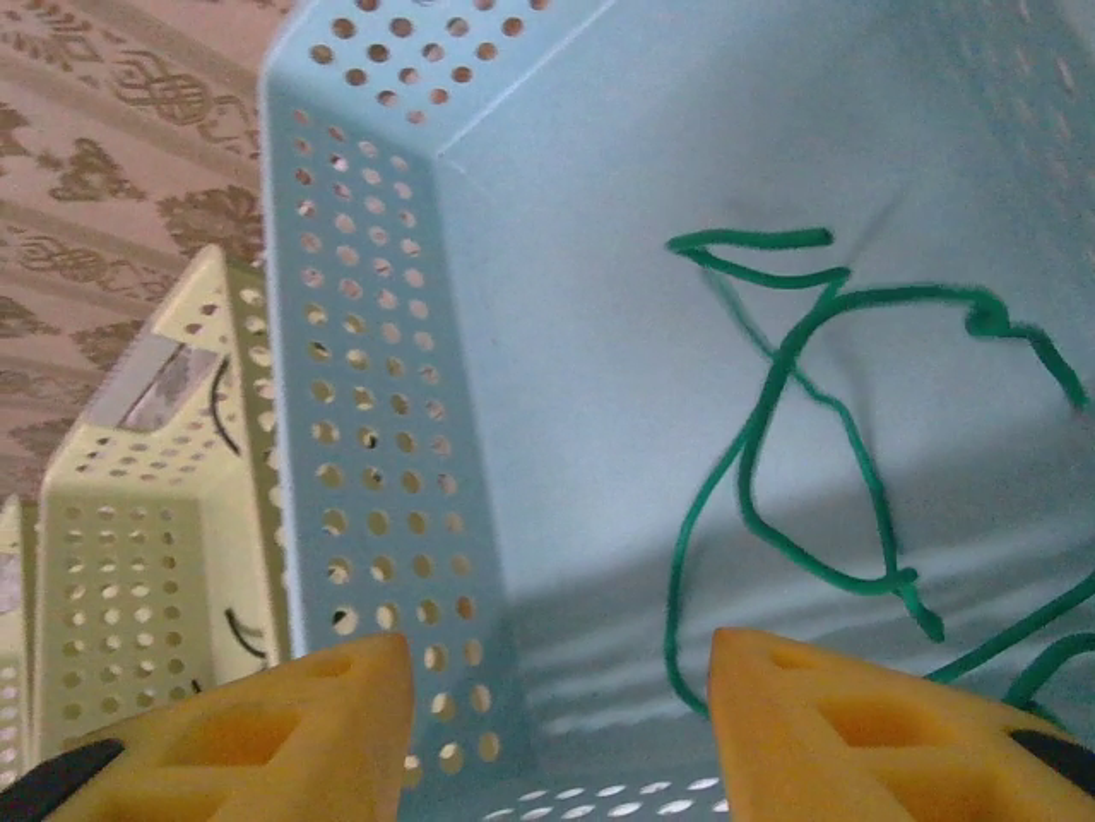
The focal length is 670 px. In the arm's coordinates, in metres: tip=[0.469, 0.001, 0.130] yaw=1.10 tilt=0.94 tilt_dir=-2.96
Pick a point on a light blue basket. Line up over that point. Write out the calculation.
Light blue basket: at (515, 386)
Where the gripper would land: (825, 625)
Offset right in the picture ≈ -0.104 m
Offset up in the picture ≈ 0.086 m
Picture right, in the arm's axes = (cos(yaw), sin(yaw)) = (cos(1.10), sin(1.10)) = (0.454, 0.891)
Picture up, in the arm's axes = (-sin(yaw), cos(yaw)) = (-0.891, 0.454)
Move = offset right × picture right + offset up × picture up = -0.104 × (0.454, 0.891) + 0.086 × (-0.891, 0.454) = (-0.124, -0.054) m
Goal = tip + move = (0.469, 0.001) + (-0.124, -0.054) = (0.345, -0.053) m
Distance to move = √((-0.124)² + (-0.054)²) = 0.135 m
Lined up to begin with (within 0.02 m)? 0.135 ≥ 0.02, so no
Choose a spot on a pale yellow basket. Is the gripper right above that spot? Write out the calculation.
Pale yellow basket: at (161, 521)
Where the gripper would land: (825, 625)
Offset right in the picture ≈ -0.362 m
Offset up in the picture ≈ 0.052 m
Picture right, in the arm's axes = (cos(yaw), sin(yaw)) = (cos(1.10), sin(1.10)) = (0.454, 0.891)
Picture up, in the arm's axes = (-sin(yaw), cos(yaw)) = (-0.891, 0.454)
Move = offset right × picture right + offset up × picture up = -0.362 × (0.454, 0.891) + 0.052 × (-0.891, 0.454) = (-0.211, -0.299) m
Goal = tip + move = (0.469, 0.001) + (-0.211, -0.299) = (0.258, -0.298) m
Distance to move = √((-0.211)² + (-0.299)²) = 0.366 m
Lined up (within 0.02 m)? 0.366 ≥ 0.02, so no
